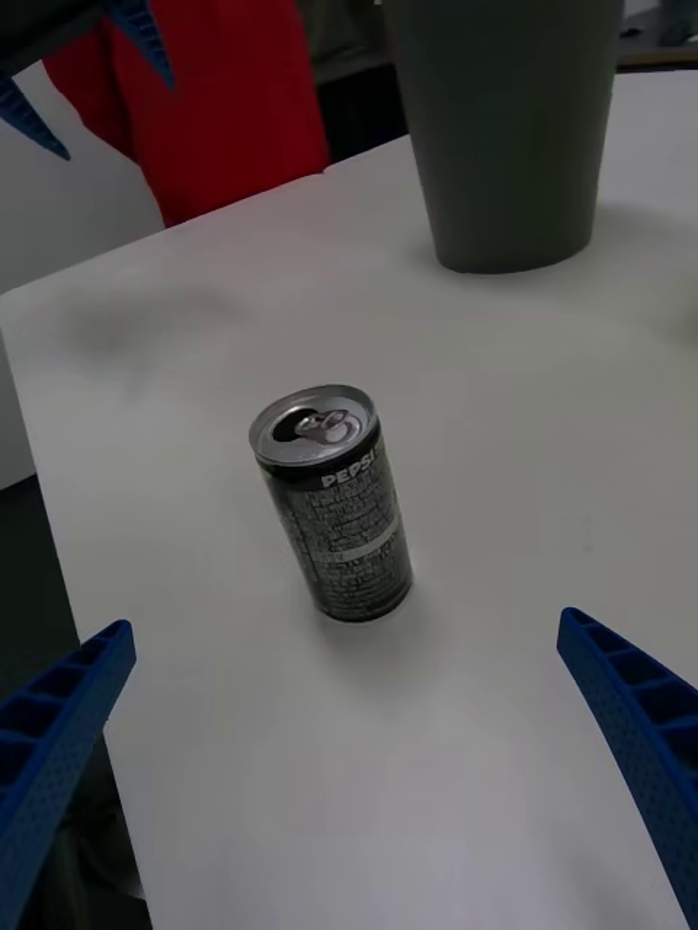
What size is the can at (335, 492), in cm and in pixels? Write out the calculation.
True size ≈ 11.0 cm
Edges: (301, 391), (377, 617)
Size in pixels = √((377 − 301)² + (617 − 391)²) = 238 px
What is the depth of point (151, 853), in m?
0.205
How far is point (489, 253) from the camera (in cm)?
53.2
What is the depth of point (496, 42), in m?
0.414
